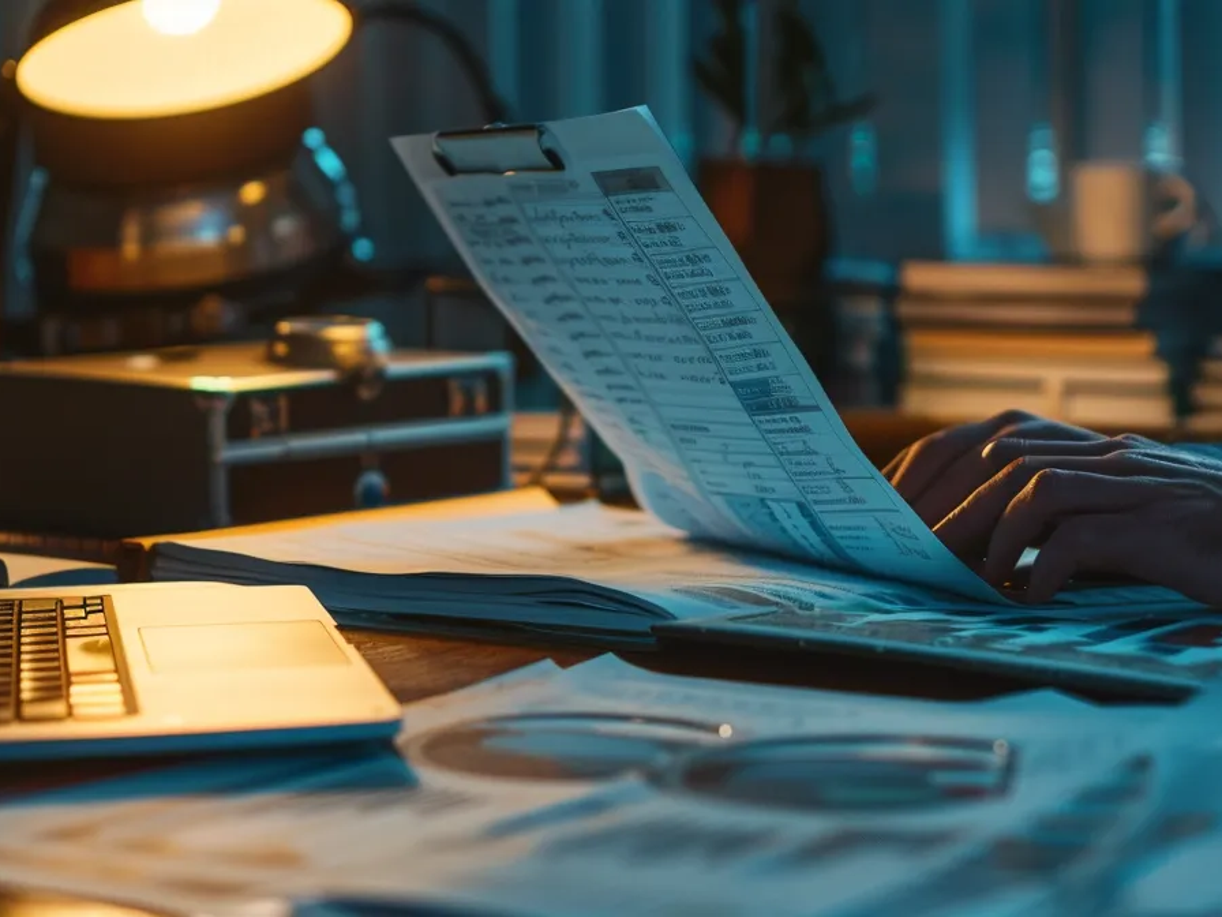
> What's the straight distance from the plant pot @ (779, 243) over to the printed form @ (677, 348) in m?
1.43
> Depth to the plant pot, please. (in m)
2.71
> Longest side of the plant pot — how long in m?
0.19
> Need to know how long the printed form @ (677, 348) is before moving on. (in m)
0.28
